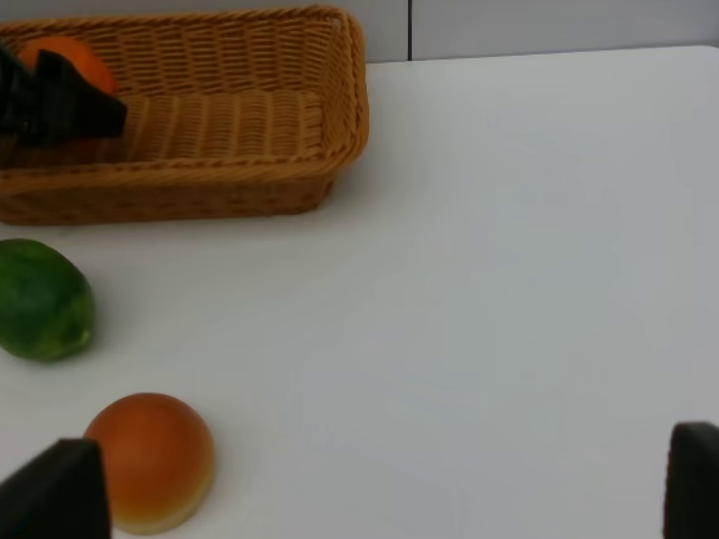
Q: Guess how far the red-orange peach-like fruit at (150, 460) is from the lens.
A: I'd estimate 0.375 metres.
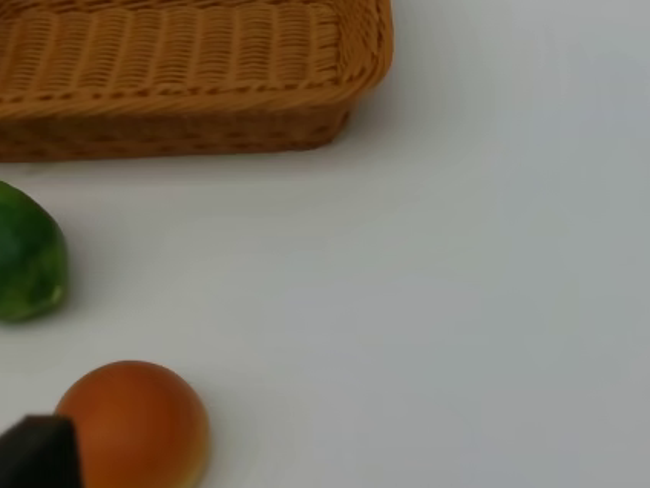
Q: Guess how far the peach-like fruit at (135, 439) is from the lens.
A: I'd estimate 0.384 metres.
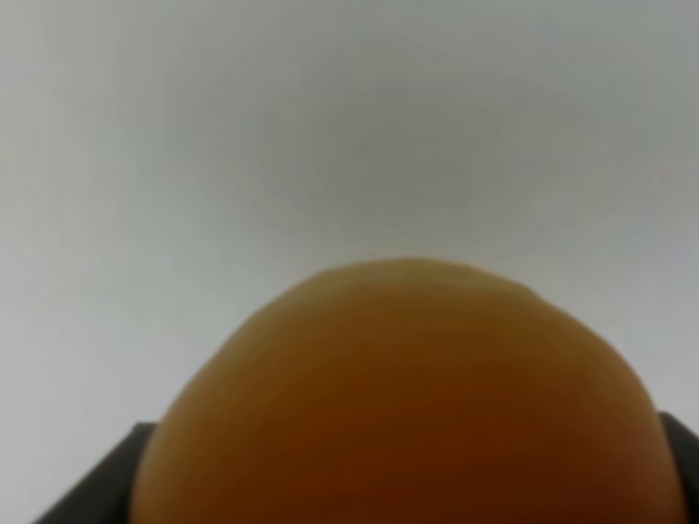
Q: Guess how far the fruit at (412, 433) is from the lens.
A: I'd estimate 0.097 metres.
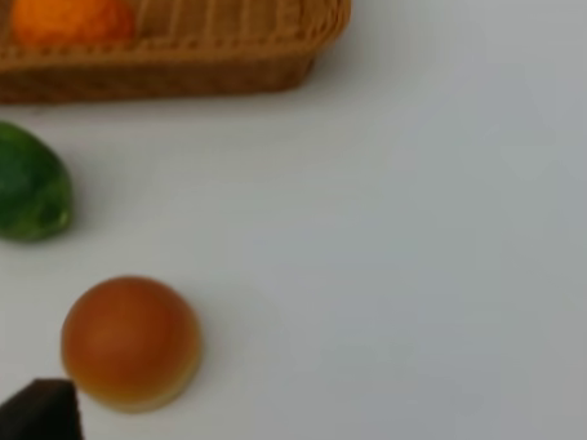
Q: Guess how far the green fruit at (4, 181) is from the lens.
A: I'd estimate 0.433 metres.
